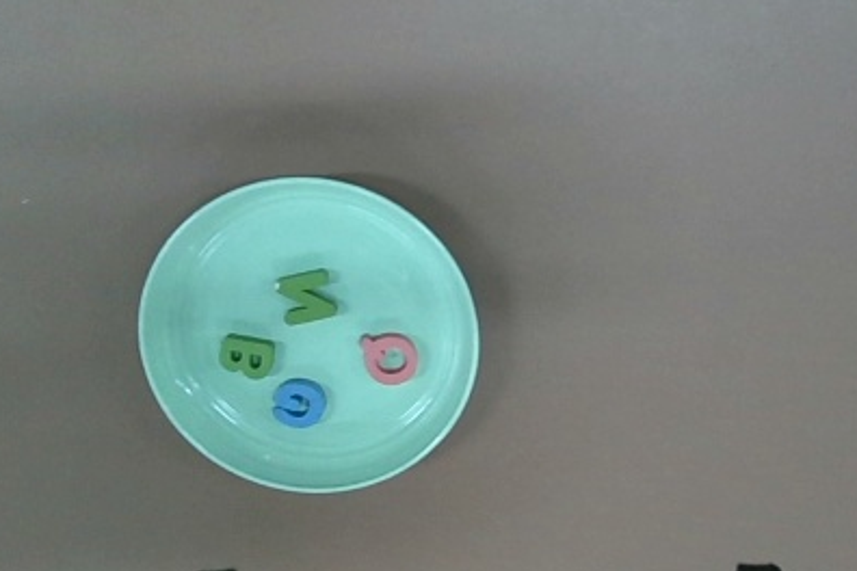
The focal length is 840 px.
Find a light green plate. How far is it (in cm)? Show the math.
Location: (397, 282)
Endpoints: (191, 218), (427, 453)
Size in the image = √((427 − 191)² + (453 − 218)²) = 333 px
Physical size ≈ 19.7 cm
Depth = focal length × physical size ÷ size in the image = 840 × 19.7 ÷ 333 = 49.7 cm
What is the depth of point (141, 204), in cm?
49.2
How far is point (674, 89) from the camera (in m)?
0.491
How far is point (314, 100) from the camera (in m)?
0.482
